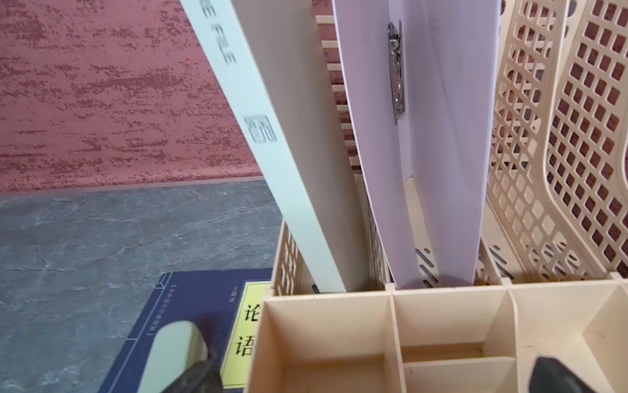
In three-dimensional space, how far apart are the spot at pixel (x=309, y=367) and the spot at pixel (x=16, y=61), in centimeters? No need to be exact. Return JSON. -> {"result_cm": 46}
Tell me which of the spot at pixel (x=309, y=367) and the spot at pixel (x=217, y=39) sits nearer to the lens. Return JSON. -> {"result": "spot at pixel (x=217, y=39)"}
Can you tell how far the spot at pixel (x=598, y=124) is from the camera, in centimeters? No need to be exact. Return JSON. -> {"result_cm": 30}
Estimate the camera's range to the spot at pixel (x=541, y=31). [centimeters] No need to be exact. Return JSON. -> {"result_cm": 28}
